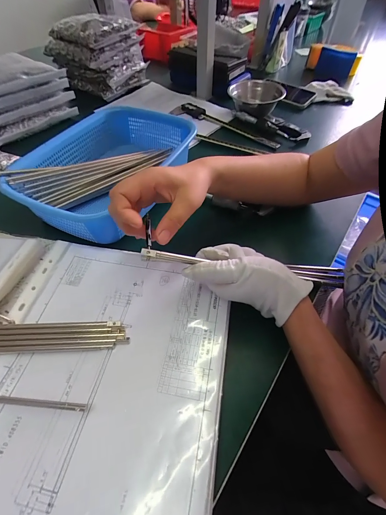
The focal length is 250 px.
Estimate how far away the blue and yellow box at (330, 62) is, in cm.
75.9
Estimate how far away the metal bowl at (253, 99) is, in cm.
60.2
